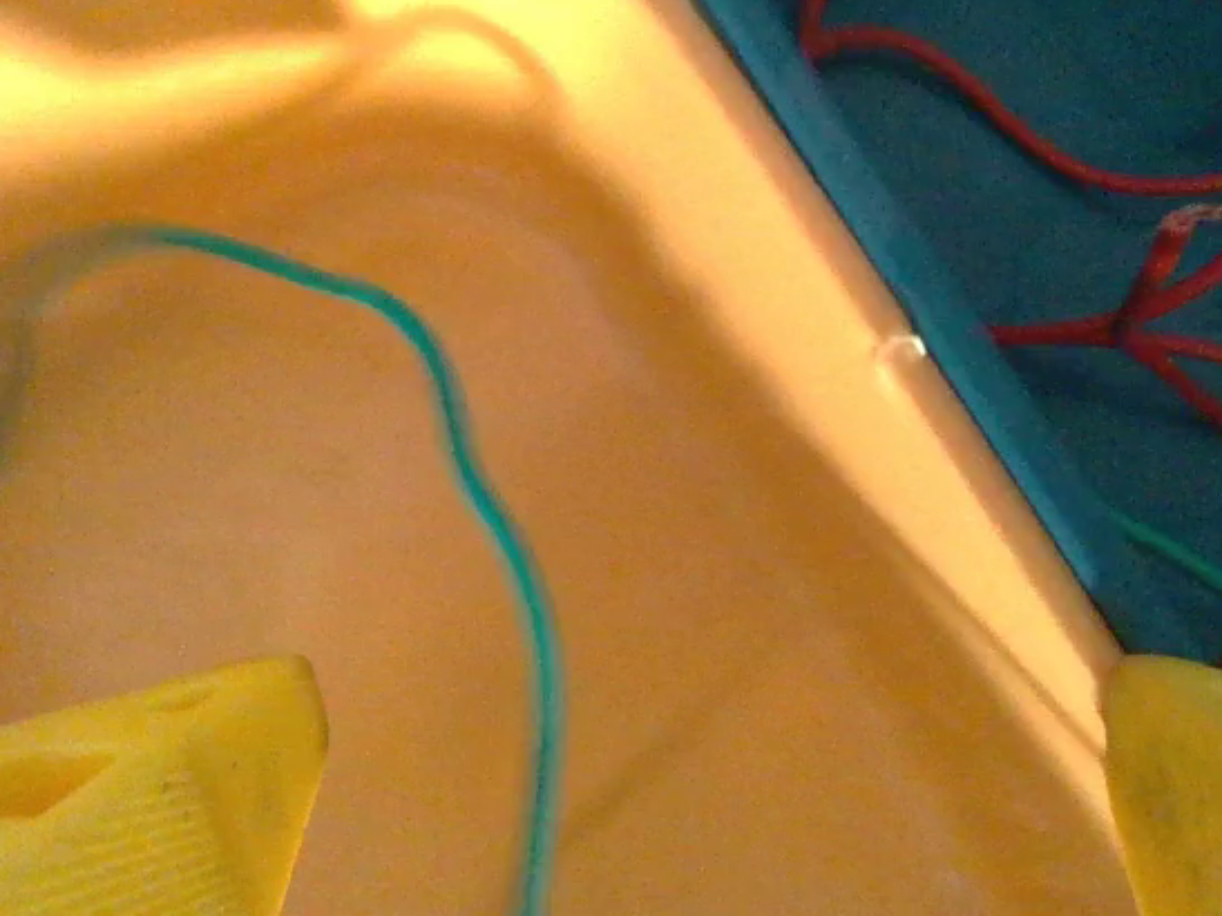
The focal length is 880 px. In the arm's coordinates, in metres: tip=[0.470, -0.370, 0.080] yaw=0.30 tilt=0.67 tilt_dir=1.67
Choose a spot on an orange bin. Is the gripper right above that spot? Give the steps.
Orange bin: pixel (246, 514)
Where the gripper would land: (654, 658)
Error right in the picture ≈ -0.067 m
Error up in the picture ≈ 0.022 m
Picture right, in the arm's axes = (cos(yaw), sin(yaw)) = (cos(0.30), sin(0.30)) = (0.955, 0.296)
Picture up, in the arm's axes = (-sin(yaw), cos(yaw)) = (-0.296, 0.955)
Move = error right * picture right + error up * picture up = -0.067 * (0.955, 0.296) + 0.022 * (-0.296, 0.955) = (-0.070, 0.001) m
Target = tip + move = (0.470, -0.370) + (-0.070, 0.001) = (0.400, -0.369) m
Distance to move = sqrt((-0.070)^2 + 0.001^2) = 0.070 m
Lined up (within 0.02 m)? 0.070 >= 0.02, so no
